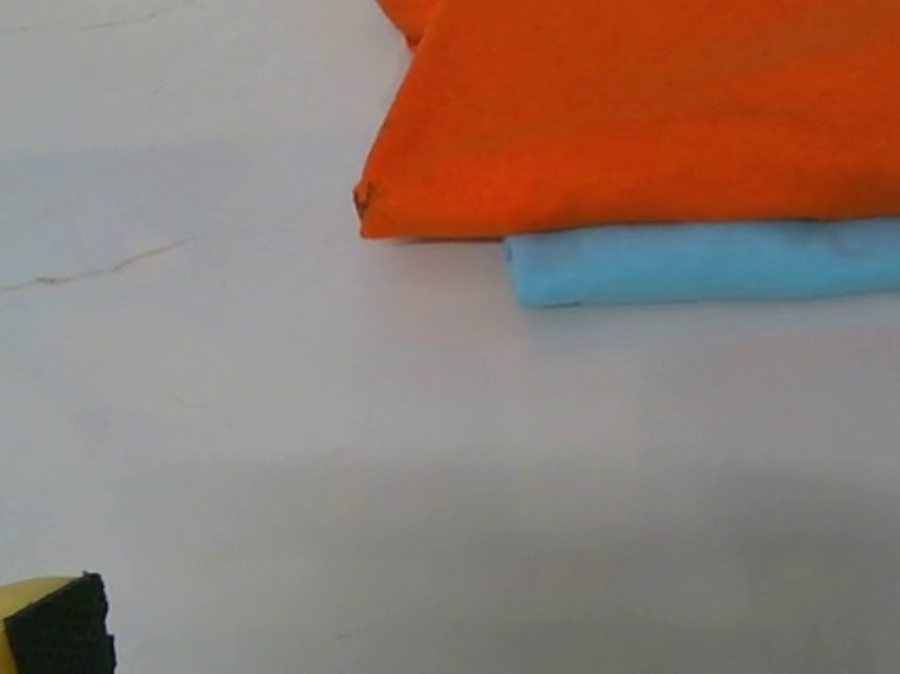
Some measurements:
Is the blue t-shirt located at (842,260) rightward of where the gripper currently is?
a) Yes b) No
a
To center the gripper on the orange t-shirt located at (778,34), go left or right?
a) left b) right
b
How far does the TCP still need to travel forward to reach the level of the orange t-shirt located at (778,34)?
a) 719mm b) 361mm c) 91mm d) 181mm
d
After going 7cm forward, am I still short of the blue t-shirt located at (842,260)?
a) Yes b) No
a
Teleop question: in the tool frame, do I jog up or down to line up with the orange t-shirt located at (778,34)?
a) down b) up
b
